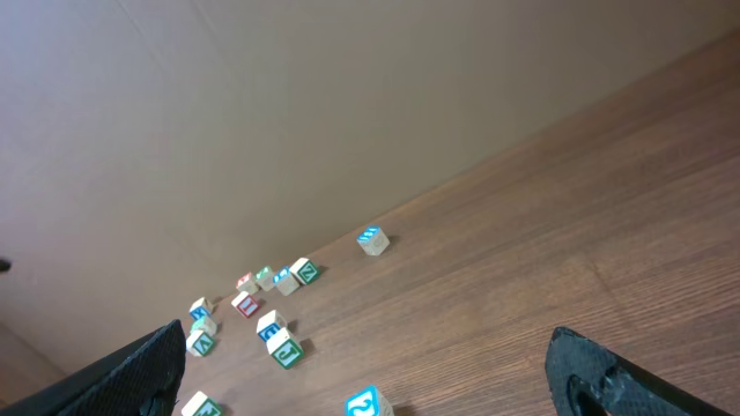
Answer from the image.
(1) Moving left or right — which one takes the gripper away from the pale block @ (271, 322)?
Solution: Right
(2) Which horizontal side of the cube @ (283, 347) does the robot's hand occupy in the photo?
Solution: Right
(3) If the gripper has to get away from the cube @ (283, 347), which way should it move vertically in the image, down or up?
Solution: Up
